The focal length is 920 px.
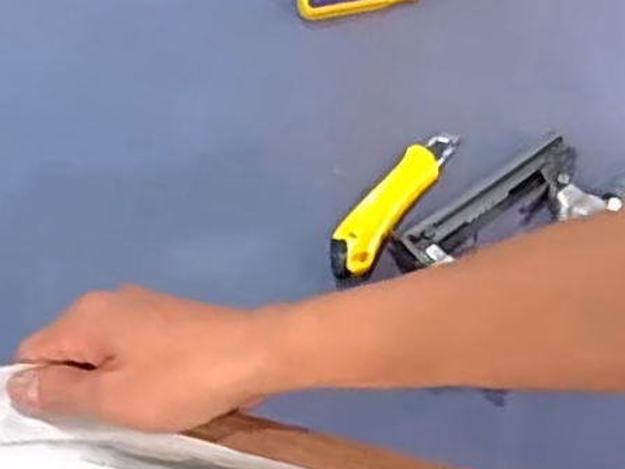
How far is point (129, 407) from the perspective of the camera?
414mm

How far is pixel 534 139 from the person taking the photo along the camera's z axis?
0.78 metres

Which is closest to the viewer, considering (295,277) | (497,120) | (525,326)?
(525,326)

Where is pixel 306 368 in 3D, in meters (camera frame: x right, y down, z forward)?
(-0.002, 0.059, 0.409)

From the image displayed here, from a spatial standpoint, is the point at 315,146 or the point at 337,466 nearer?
the point at 337,466

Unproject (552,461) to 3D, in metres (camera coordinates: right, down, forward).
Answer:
(0.174, 0.164, 0.666)

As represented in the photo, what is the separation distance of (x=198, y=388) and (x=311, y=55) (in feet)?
1.51

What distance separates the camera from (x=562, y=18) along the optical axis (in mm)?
870

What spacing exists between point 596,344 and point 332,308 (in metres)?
0.12

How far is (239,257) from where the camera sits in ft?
2.38

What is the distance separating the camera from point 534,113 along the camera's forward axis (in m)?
0.81

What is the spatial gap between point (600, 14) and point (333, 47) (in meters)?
0.27

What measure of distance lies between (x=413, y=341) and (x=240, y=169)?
37.9 cm

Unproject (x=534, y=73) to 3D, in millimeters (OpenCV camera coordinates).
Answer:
(201, -146, 826)

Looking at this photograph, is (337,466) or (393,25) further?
(393,25)

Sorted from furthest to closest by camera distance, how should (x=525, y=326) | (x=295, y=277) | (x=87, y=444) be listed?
(x=295, y=277), (x=87, y=444), (x=525, y=326)

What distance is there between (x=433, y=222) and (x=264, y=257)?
13.5cm

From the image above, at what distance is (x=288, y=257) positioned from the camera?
722mm

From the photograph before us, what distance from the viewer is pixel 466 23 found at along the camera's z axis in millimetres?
846

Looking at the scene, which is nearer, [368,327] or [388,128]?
[368,327]

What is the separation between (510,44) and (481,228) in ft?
0.69

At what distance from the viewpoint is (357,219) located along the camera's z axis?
2.409ft

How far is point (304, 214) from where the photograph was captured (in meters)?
0.74
